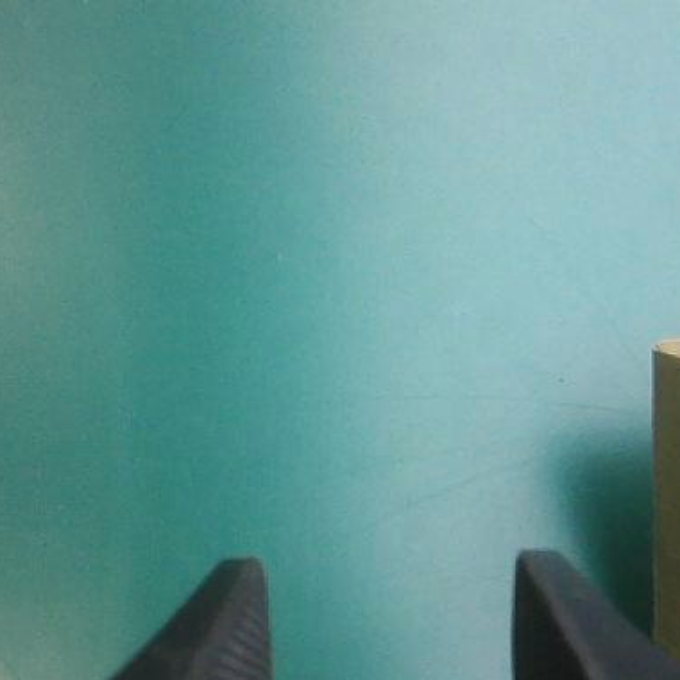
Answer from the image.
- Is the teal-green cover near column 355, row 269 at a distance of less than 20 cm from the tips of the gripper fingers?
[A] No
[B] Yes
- [A]
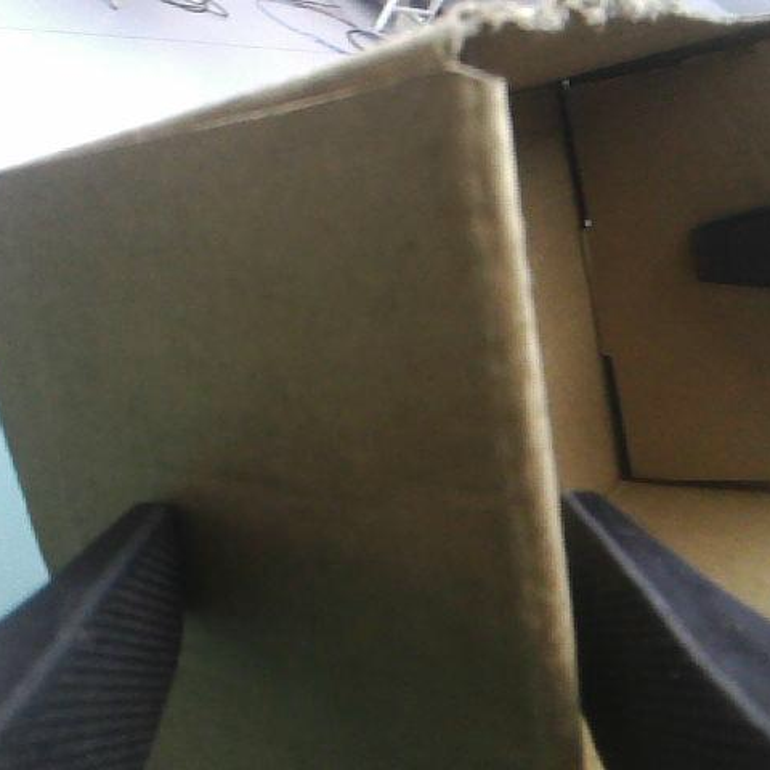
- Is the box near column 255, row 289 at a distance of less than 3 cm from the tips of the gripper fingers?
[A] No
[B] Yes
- [A]
